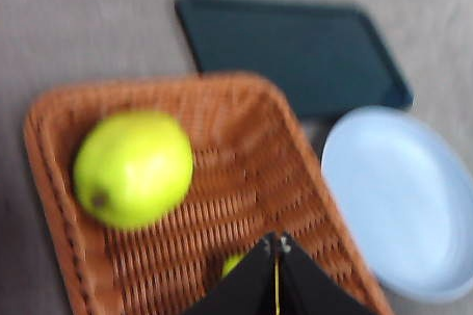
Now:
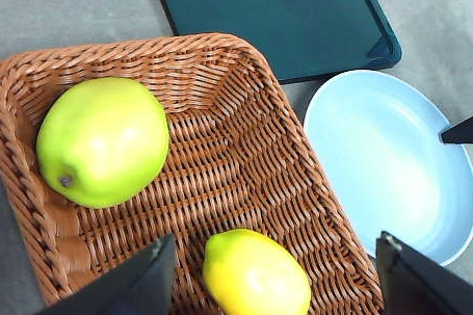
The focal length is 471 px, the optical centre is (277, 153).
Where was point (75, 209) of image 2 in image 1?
[102, 230]
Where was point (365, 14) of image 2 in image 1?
[377, 62]
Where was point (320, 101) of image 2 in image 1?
[337, 140]
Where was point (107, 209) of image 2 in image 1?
[132, 231]
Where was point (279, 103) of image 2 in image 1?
[296, 139]
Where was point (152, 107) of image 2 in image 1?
[179, 140]
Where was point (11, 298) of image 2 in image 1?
[38, 311]
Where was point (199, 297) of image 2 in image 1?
out of view
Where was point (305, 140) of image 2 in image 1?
[319, 173]
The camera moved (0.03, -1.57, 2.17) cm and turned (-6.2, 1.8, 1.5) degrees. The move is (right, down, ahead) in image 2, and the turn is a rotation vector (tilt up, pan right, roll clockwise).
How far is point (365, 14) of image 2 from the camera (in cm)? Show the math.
Match in image 1: (377, 62)
Lens distortion: small
With the camera's turn undone = (377, 62) rotated by (6.2, -1.8, -1.5) degrees = (361, 6)
Parallax in y = 6 - 14 = -8 px, too small to triangulate
Estimated depth ≈ 55.9 cm
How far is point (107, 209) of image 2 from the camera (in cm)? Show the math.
Match in image 1: (132, 231)
Lens distortion: small
With the camera's turn undone = (132, 231) rotated by (6.2, -1.8, -1.5) degrees = (119, 184)
Parallax in y = 184 - 209 = -25 px
Pixels from centre = 184 - 153 = 31 px
Depth = (focal length · move down - pixels from centre · move ahead) / parallax = (471 · (-1.57) - 31 · 2.17) / (-25) = (-739.47 - 67.27) / (-25) = -806.74 / (-25) = 32.3 cm
